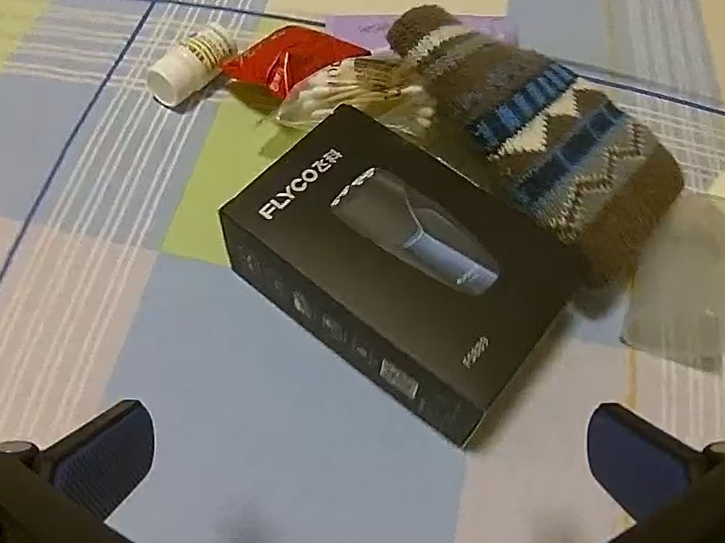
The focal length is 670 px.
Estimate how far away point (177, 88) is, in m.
0.323
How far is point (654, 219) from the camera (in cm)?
27.8
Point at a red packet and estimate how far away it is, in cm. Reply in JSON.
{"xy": [291, 53], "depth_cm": 32.2}
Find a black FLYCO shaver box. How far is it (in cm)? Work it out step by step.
Pixel: (405, 266)
Edge pixels: (268, 167), (528, 356)
Size in the image = sqrt((528 - 268)**2 + (356 - 167)**2) = 321 px
Actual size ~ 12.4 cm
Depth = focal length * actual size / size in the image = 670 * 12.4 / 321 = 25.9 cm
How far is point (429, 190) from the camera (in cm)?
26.4
